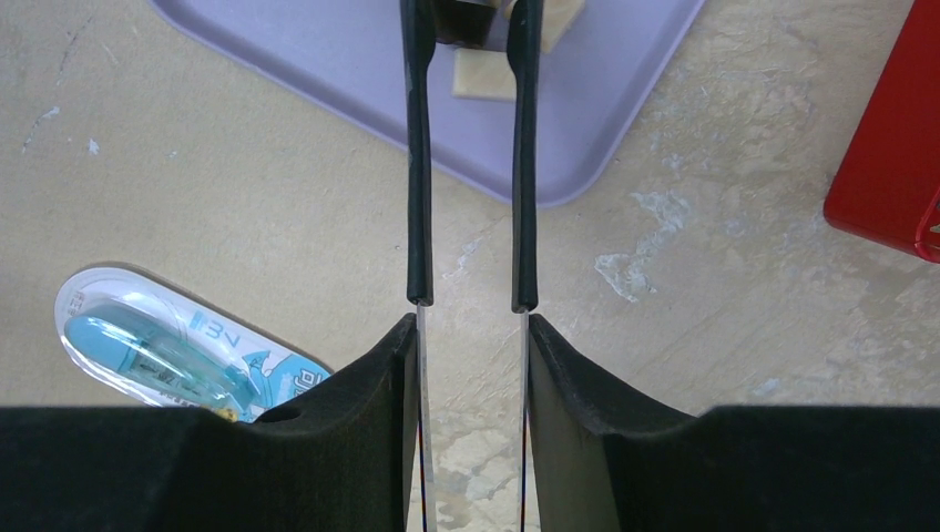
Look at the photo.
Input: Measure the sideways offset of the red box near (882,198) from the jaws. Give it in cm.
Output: Right 17.6 centimeters.
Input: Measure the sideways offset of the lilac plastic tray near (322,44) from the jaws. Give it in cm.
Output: Left 6.8 centimeters.
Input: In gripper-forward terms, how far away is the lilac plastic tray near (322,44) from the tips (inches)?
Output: 5.1 inches.
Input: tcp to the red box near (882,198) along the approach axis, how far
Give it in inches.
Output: 2.8 inches.
